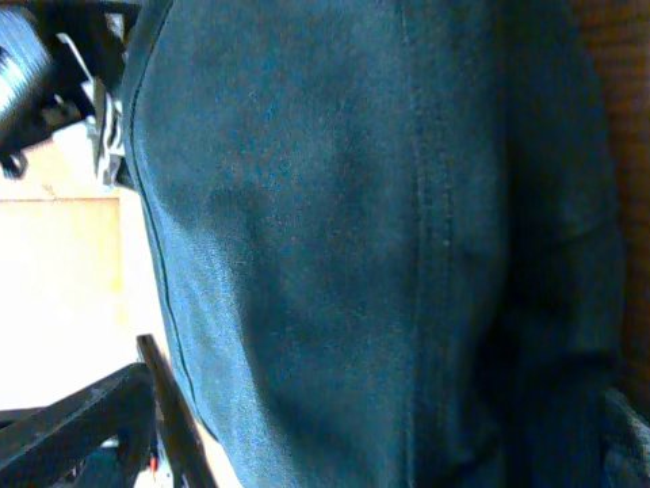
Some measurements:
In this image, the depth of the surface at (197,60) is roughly 4.6 inches.
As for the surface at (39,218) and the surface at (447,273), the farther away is the surface at (39,218).
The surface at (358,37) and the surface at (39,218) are 38.9 inches apart.
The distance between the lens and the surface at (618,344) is 3.3 inches.
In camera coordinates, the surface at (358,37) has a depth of 3.2 inches.
